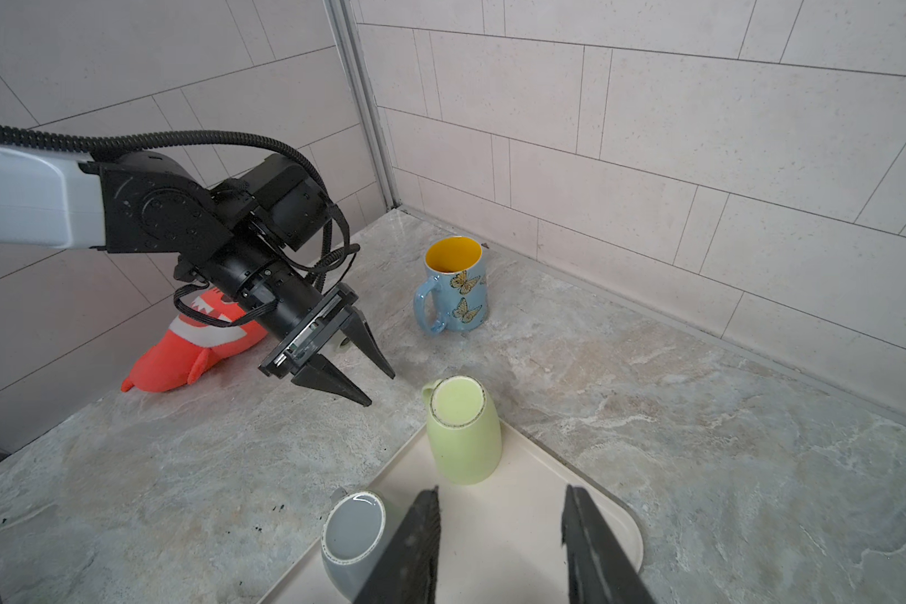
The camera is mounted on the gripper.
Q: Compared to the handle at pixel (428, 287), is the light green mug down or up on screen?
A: down
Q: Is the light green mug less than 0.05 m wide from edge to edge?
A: no
